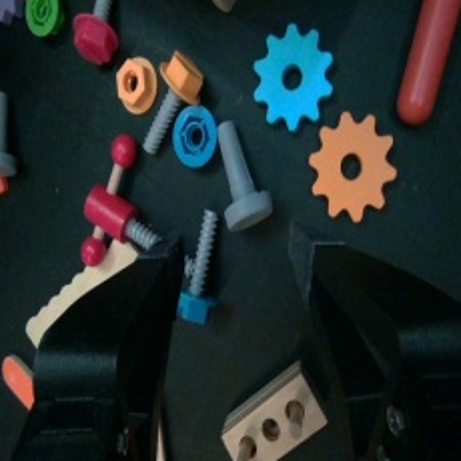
Someone told to hand over the left one of the red screw near 109,209 and the blue washer near 197,139, as seen in this photo, gives the red screw near 109,209. Was that wrong?
no
If a box is put right beside the blue washer near 197,139 on its left-hand side in the picture, is it horizontally closer to the red screw near 109,209 than the blue washer near 197,139 is?
yes
